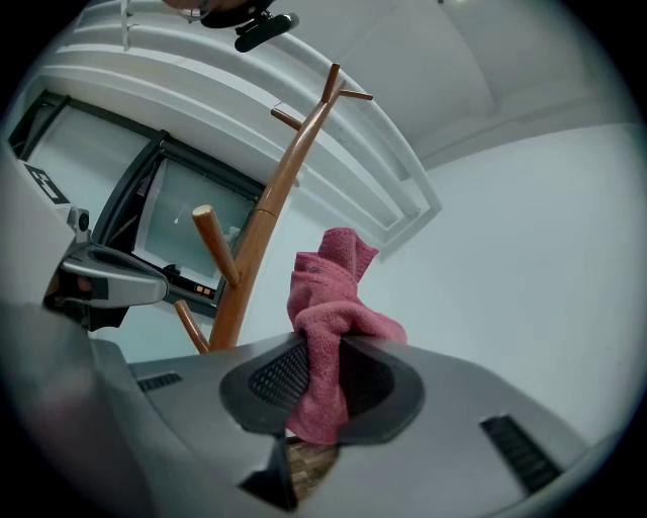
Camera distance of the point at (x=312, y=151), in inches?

Around 33.9 inches.

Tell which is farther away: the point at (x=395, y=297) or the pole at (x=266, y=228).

The point at (x=395, y=297) is farther.

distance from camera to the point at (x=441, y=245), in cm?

The depth is 90.8 centimetres.

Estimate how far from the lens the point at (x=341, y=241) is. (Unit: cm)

The depth is 11.0 centimetres.

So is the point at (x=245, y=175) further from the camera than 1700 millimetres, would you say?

nope

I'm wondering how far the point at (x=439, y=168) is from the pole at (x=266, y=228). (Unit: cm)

Estimated: 161.3 centimetres.

